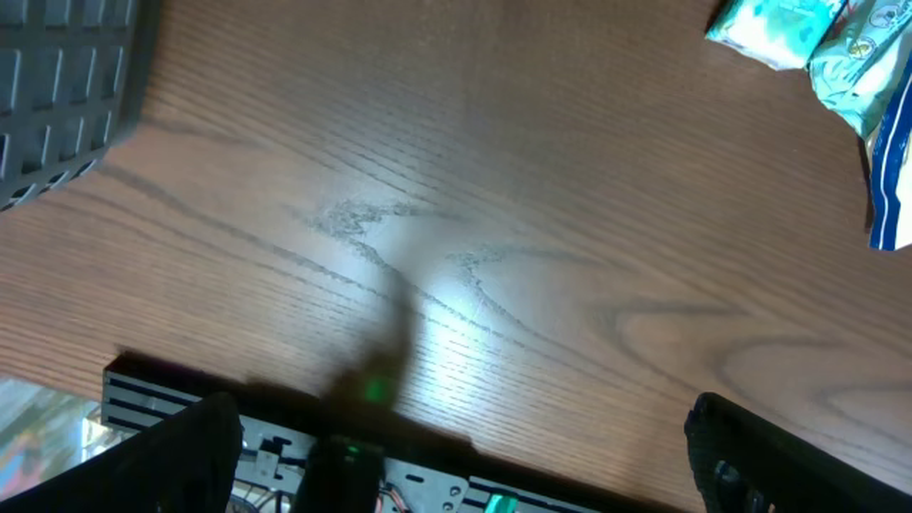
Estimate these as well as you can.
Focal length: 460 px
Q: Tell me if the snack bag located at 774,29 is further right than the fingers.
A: yes
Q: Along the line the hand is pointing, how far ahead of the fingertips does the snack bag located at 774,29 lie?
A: Along the tool axis, the snack bag located at 774,29 sits beyond the tool tip by 20.2 cm.
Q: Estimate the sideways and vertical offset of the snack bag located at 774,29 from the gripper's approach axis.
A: The alignment correction needed for the snack bag located at 774,29 in the gripper frame is 16.7 cm right and 7.4 cm up.
